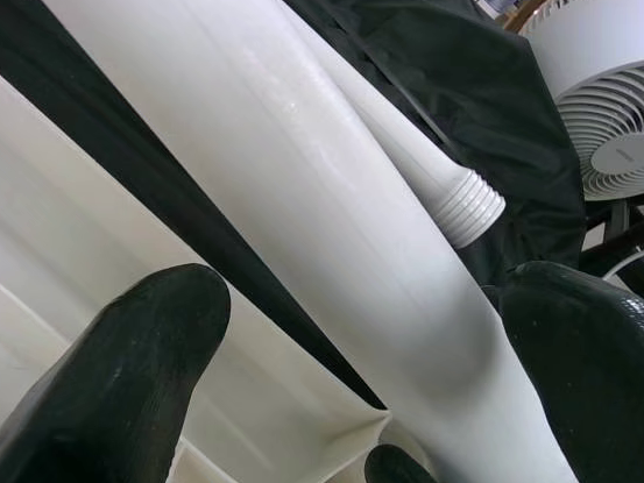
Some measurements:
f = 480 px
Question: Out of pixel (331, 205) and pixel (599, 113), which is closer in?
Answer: Going with pixel (331, 205).

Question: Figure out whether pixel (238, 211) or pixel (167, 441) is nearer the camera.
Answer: It looks like pixel (167, 441) is nearer.

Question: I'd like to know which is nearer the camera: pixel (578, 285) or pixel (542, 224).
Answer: The closer one is pixel (578, 285).

